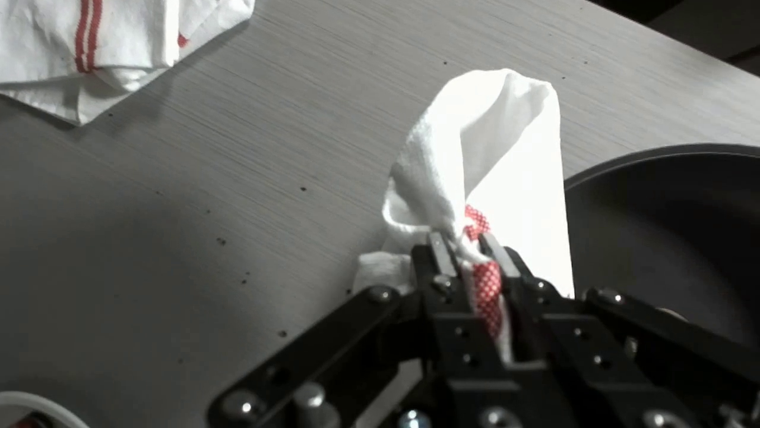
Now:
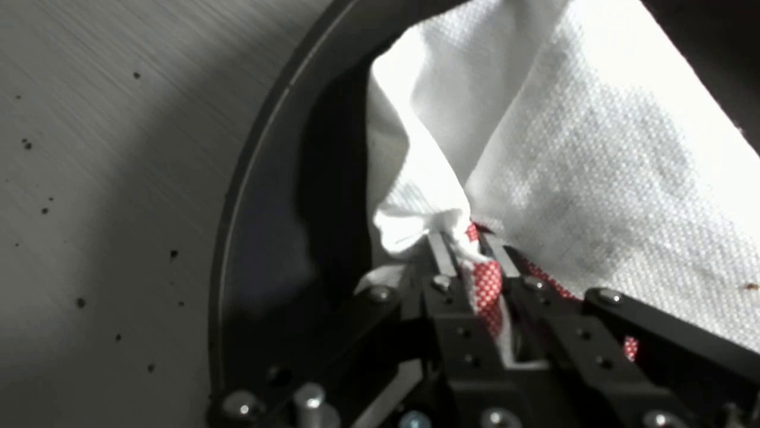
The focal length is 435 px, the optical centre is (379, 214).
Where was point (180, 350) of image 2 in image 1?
hidden
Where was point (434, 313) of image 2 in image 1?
on the gripper
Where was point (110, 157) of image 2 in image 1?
[291, 241]
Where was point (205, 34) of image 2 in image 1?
[351, 161]
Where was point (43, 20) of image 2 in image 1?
[223, 160]
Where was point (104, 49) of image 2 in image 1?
[276, 175]
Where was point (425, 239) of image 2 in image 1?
moved
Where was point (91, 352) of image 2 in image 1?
hidden
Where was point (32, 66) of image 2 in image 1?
[218, 190]
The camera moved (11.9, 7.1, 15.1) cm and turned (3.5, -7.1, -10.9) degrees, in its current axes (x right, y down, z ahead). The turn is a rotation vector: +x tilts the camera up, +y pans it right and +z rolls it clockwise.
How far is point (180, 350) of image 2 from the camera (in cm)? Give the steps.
In image 1: hidden, so can't triangulate
Depth ≈ 24.3 cm
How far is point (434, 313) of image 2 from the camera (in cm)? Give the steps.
In image 1: it moves with the camera, so can't triangulate
Depth ≈ 11.0 cm
